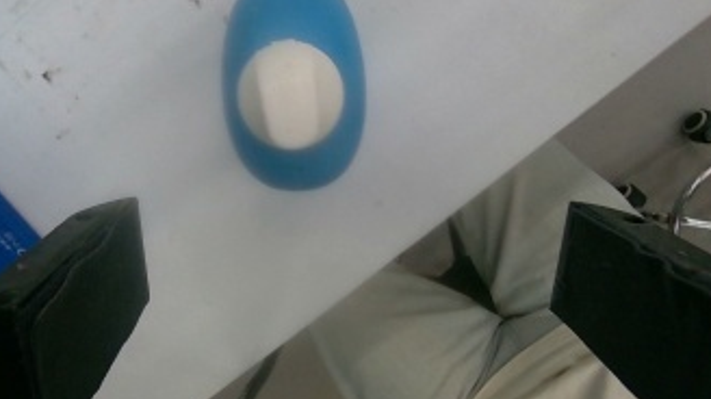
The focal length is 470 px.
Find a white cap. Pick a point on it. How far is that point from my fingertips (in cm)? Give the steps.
Where the fingertips would meet: pixel (341, 218), depth ≈ 11.4 cm
White cap: pixel (289, 85), depth ≈ 13.5 cm
Ahead = object depth - fingertip depth = 13.5 - 11.4 = 2.1 cm
Right of the fingertips ≈ -1.3 cm
Down from the fingertips ≈ -3.6 cm
Straight-line distance = sqrt(ahead^2 + right^2 + down^2) = sqrt(2.1^2 + (-1.3)^2 + (-3.6)^2) = 4.4 cm
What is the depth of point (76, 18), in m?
0.322
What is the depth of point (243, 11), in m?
0.168
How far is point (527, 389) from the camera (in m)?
0.436
